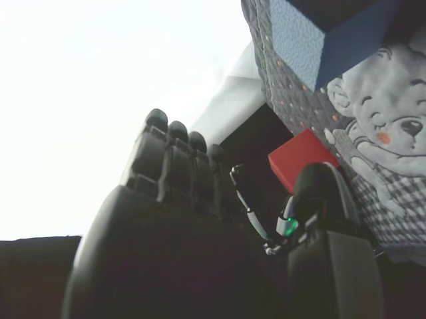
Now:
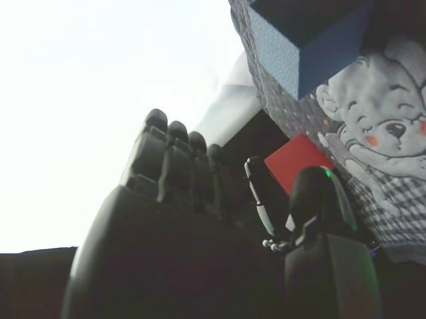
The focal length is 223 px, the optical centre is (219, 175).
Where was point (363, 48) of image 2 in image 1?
[385, 41]
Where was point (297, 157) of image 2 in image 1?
[301, 153]
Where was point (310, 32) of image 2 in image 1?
[337, 17]
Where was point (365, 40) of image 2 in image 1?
[389, 30]
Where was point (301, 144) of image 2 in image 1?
[306, 140]
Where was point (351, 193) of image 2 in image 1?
[354, 192]
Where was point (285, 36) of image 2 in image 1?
[309, 19]
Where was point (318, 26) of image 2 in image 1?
[346, 10]
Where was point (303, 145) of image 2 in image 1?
[307, 141]
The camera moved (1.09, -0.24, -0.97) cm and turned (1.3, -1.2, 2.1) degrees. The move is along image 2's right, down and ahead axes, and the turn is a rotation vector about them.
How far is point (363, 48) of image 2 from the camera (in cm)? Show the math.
Match in image 1: (385, 41)
Lens distortion: too large to triangulate
Depth ≈ 16.3 cm
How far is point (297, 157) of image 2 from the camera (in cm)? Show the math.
Match in image 1: (301, 153)
Lens distortion: small
Corrected for the turn = (301, 153) rotated by (-1.3, 1.2, -2.1) degrees = (305, 155)
Shift in x = 305 - 297 = 8 px, too small to triangulate
Depth ≈ 37.5 cm
